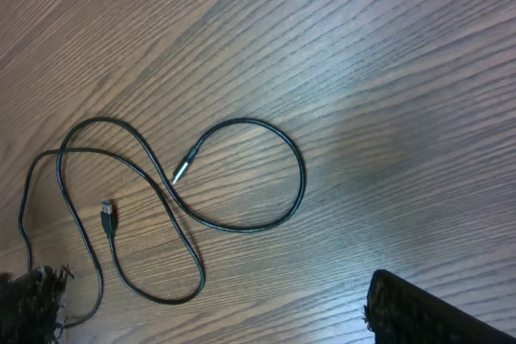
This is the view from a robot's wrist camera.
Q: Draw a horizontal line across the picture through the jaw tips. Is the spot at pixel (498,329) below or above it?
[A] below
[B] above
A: [A] below
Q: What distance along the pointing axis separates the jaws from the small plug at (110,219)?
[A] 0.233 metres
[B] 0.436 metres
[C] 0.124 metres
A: [A] 0.233 metres
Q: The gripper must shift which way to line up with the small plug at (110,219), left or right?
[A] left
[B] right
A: [A] left
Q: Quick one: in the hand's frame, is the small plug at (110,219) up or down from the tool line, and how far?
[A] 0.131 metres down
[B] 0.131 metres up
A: [A] 0.131 metres down
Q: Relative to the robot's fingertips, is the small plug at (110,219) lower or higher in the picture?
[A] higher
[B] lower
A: [A] higher
